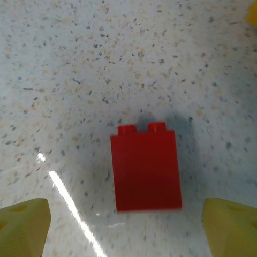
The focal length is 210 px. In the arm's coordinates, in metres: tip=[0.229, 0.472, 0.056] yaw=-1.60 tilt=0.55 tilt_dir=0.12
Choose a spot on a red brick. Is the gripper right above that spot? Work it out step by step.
Red brick: pixel (147, 168)
Where the gripper would land: (127, 202)
Error right in the picture ≈ 0.010 m
Error up in the picture ≈ 0.017 m
Picture right, in the arm's axes = (cos(yaw), sin(yaw)) = (cos(-1.60), sin(-1.60)) = (-0.029, -1.000)
Picture up, in the arm's axes = (-sin(yaw), cos(yaw)) = (1.000, -0.029)
Move = error right × picture right + error up × picture up = 0.010 × (-0.029, -1.000) + 0.017 × (1.000, -0.029) = (0.017, -0.010) m
Target = tip + move = (0.229, 0.472) + (0.017, -0.010) = (0.246, 0.462) m
Length of the move = √(0.017² + (-0.010)²) = 0.01972 m
Lined up (within 0.02 m)? 0.01972 < 0.02, so yes
